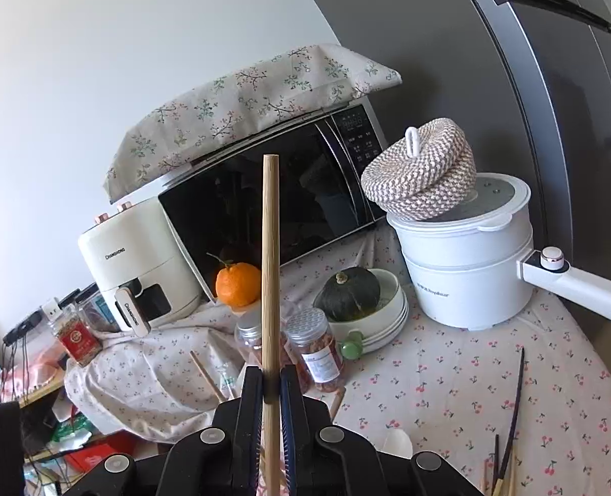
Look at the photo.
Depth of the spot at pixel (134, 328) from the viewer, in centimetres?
57.6 cm.

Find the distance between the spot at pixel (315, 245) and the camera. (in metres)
0.638 m.

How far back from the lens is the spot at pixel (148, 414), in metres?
0.618 m.

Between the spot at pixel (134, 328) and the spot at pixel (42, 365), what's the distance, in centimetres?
47.3 cm.

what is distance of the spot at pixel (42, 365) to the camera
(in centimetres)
64.8 cm.

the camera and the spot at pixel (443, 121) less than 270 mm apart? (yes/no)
No.

